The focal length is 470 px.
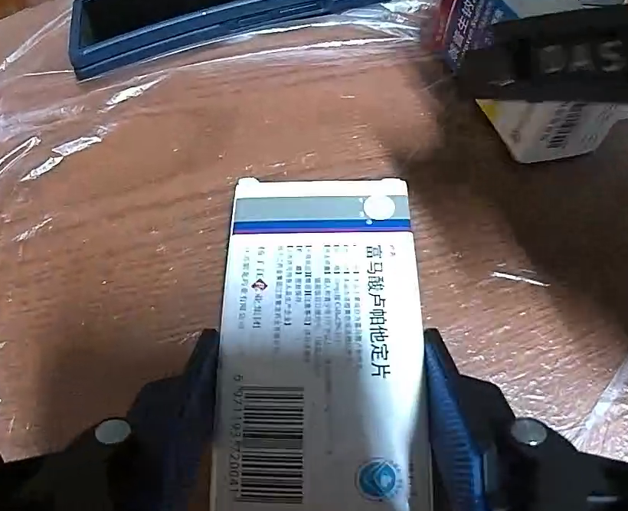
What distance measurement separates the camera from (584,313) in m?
0.131

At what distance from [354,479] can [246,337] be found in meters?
0.042

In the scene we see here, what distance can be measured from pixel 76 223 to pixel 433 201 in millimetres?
122

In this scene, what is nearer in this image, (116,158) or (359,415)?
(359,415)

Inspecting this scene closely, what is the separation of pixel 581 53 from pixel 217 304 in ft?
0.373

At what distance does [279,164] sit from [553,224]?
0.097m

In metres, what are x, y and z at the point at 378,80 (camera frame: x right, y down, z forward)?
(0.026, -0.071, 0.181)

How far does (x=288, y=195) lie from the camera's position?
0.130m

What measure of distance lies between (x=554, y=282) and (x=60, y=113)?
202 mm

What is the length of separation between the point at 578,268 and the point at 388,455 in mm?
91

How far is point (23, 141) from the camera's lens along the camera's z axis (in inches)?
6.58

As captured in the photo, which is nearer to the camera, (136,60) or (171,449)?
(171,449)

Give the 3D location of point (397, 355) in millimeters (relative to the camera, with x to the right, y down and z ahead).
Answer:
(20, 24, 110)

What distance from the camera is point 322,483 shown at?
3.83 inches

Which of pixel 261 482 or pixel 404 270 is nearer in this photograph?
pixel 261 482

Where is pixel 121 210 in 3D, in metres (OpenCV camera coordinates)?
(-0.066, -0.015, 0.150)

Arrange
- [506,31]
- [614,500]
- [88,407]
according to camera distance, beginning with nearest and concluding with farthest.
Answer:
[614,500], [506,31], [88,407]

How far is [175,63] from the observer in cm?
18.7

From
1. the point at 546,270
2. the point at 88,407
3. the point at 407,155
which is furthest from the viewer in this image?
the point at 407,155

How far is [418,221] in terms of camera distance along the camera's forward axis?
0.148 metres

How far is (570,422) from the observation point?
115 mm

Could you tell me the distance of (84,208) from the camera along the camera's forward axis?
0.151m

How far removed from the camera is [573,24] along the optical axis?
7.5 centimetres
